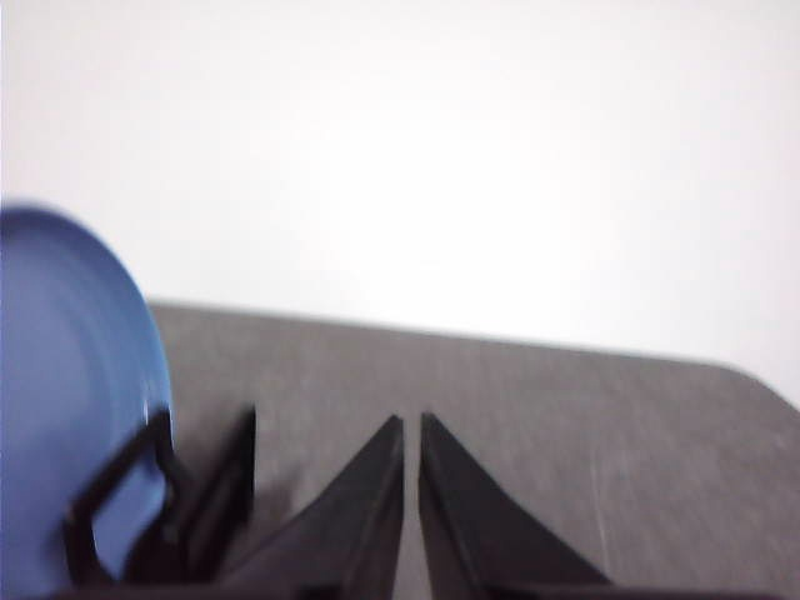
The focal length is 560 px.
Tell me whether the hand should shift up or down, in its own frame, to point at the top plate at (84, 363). down
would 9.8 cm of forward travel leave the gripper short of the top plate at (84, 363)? yes
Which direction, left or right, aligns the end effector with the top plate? left
